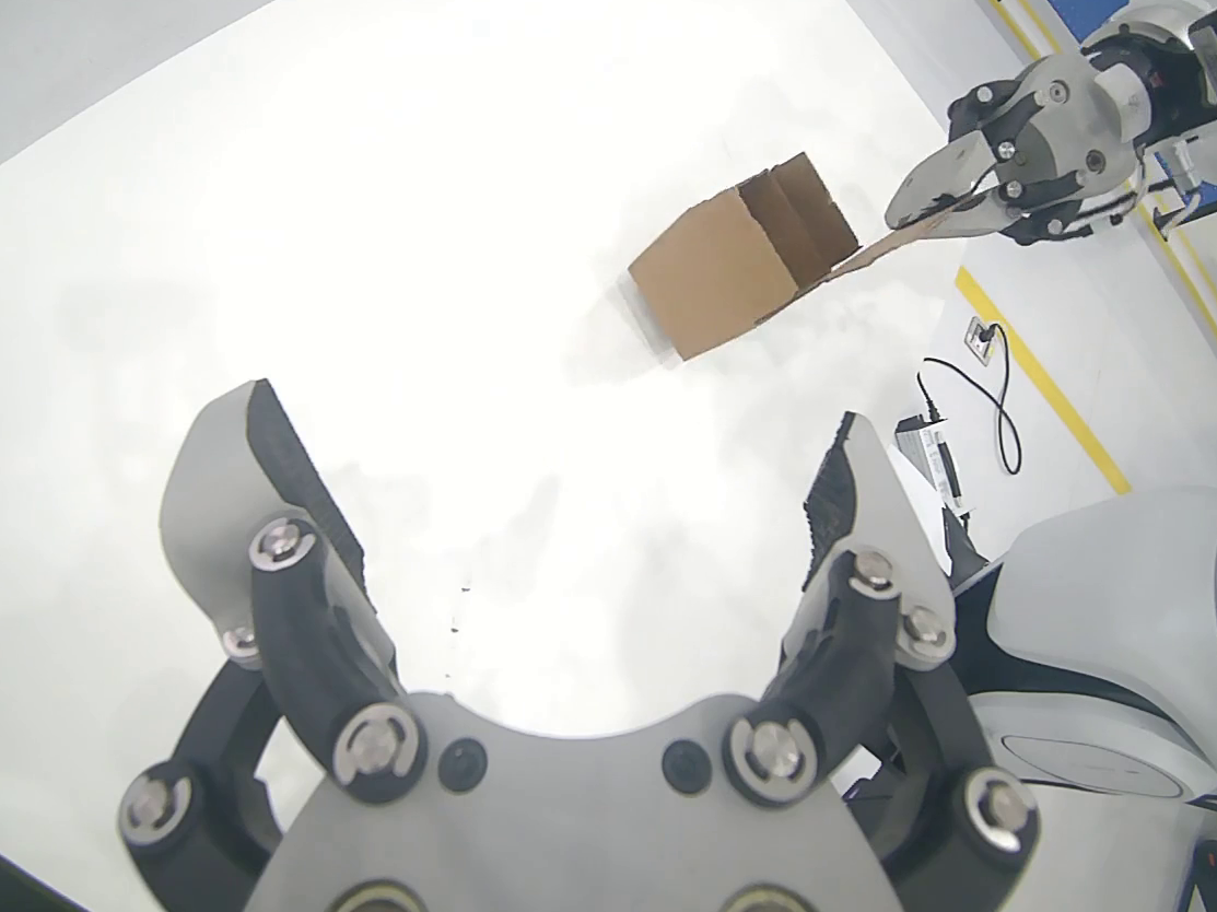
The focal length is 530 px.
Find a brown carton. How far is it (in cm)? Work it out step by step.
Position in the image: (729, 279)
Opposite edges: (702, 201), (769, 318)
Size in the image = √((769 − 702)² + (318 − 201)²) = 135 px
Physical size ≈ 8.4 cm
Depth = focal length × physical size ÷ size in the image = 530 × 8.4 ÷ 135 = 33.0 cm
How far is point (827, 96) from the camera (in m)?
0.557
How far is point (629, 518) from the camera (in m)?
0.362
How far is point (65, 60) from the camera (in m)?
0.787
